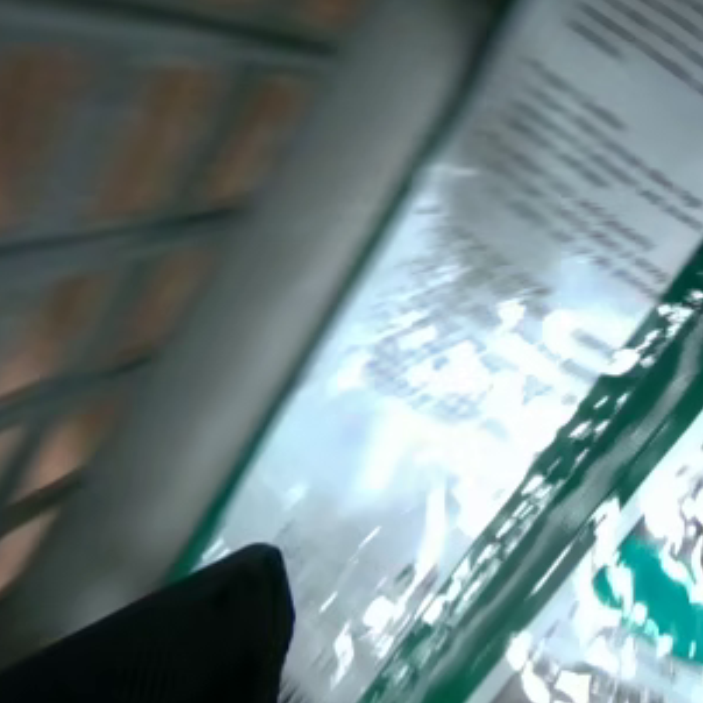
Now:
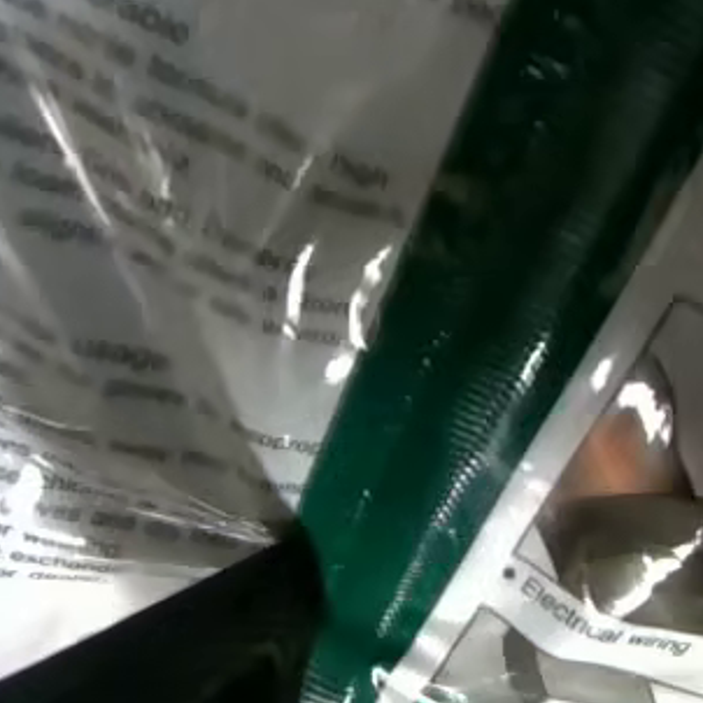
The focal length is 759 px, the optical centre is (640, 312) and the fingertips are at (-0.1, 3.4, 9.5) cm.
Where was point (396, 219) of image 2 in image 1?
[699, 227]
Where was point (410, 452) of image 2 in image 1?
[666, 362]
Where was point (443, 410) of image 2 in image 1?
[691, 337]
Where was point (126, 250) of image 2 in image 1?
[554, 228]
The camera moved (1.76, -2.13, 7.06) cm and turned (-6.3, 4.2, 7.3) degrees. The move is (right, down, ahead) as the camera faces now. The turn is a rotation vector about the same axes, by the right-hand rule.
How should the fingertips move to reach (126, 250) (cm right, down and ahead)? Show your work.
In image 1: (554, 228)
Lens distortion: small
With the camera's turn undone = (554, 228) rotated by (6.3, -4.2, -7.3) degrees = (479, 156)
Shift in x = 479 - 126 = 353 px
Pixels from centre = 479 - 640 = -161 px
Depth = (focal length * move right - pixels from centre * move ahead) / shift = (759 * 1.76 - (-161) * 7.06) / 353 = (1335.84 - (-1136.66)) / 353 = 2472.5 / 353 = 7.0 cm
Right of the camera = (x - centre x) * depth / focal length = (126 - 640) * 7.0 / 759 = -4.7 cm
Down from the camera = (y - centre y) * depth / focal length = (250 - 312) * 7.0 / 759 = -0.6 cm
From the fingertips = (right, down, depth) - fingertips = (-4.7, -0.6, 7.0) - (-0.1, 3.4, 9.5) = (-4.6, -4.0, -2.5) cm
Between the fingers? no
